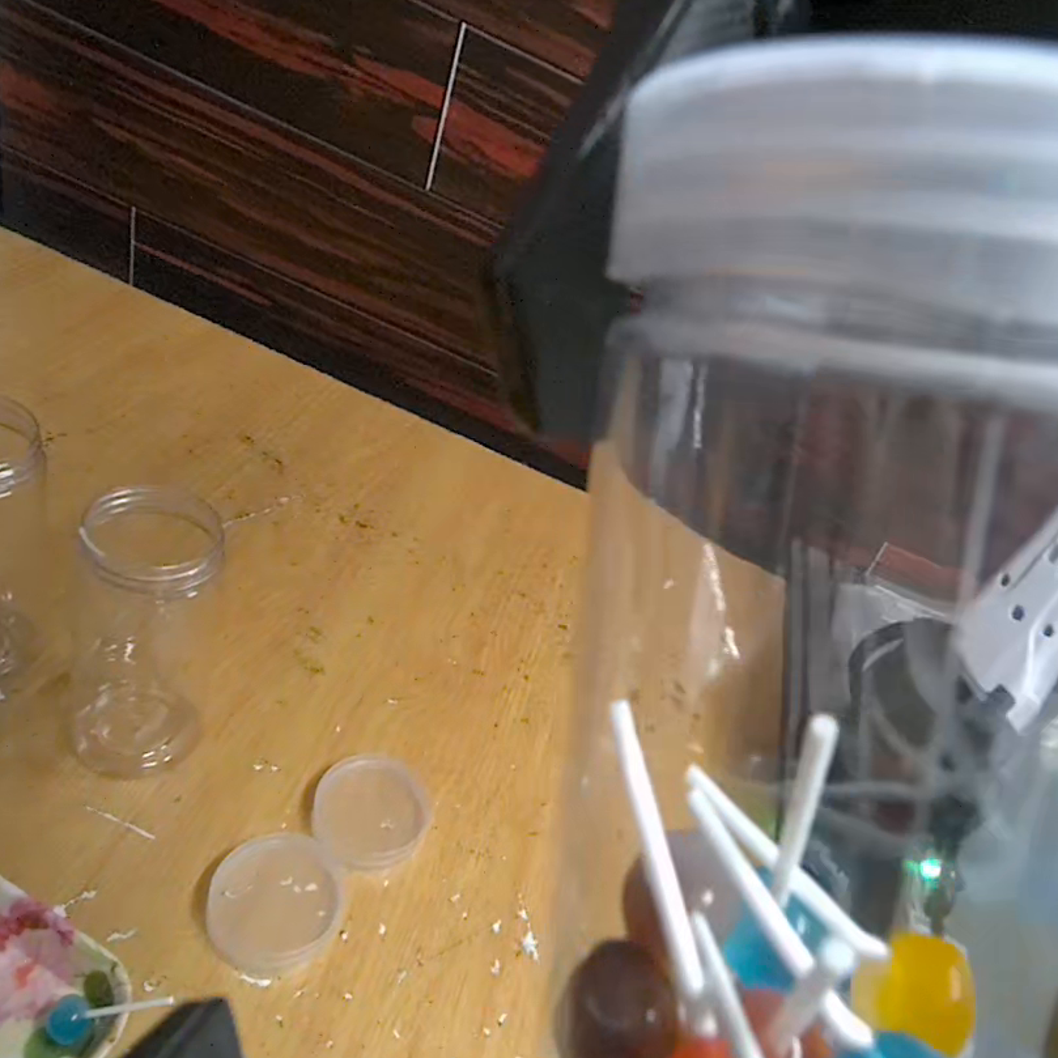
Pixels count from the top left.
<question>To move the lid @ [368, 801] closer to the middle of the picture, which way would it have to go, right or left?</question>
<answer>Right.</answer>
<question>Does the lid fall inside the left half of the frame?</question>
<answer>Yes.</answer>
